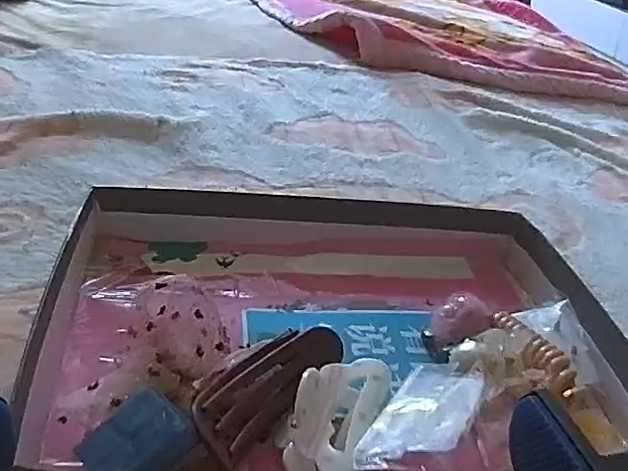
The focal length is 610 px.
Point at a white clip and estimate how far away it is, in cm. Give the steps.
Position in the image: (360, 390)
Edges: (293, 410), (368, 428)
Size in pixels = √((368 - 293)² + (428 - 410)²) = 77 px
True size ≈ 3.2 cm
Depth = focal length · true size / size in pixels = 610 · 3.2 / 77 = 25.4 cm
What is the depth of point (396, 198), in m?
0.495
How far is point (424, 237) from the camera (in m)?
0.411
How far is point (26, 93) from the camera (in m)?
0.613
